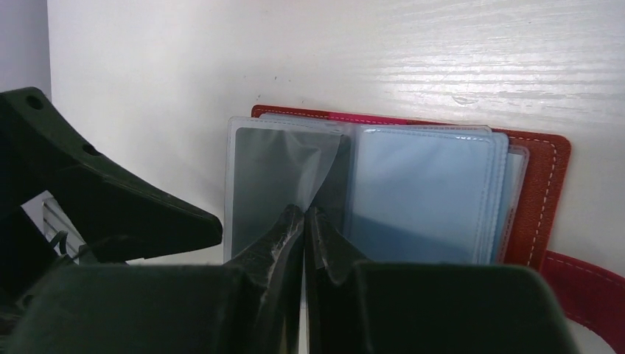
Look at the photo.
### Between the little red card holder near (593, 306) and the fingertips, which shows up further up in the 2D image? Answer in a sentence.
In the 2D image, the fingertips appear further up.

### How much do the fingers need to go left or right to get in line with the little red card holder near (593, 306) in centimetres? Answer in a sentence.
Relative to the jaws, the side-to-side position of the little red card holder near (593, 306) is 9.8 cm right.

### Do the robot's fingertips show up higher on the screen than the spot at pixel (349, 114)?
No.

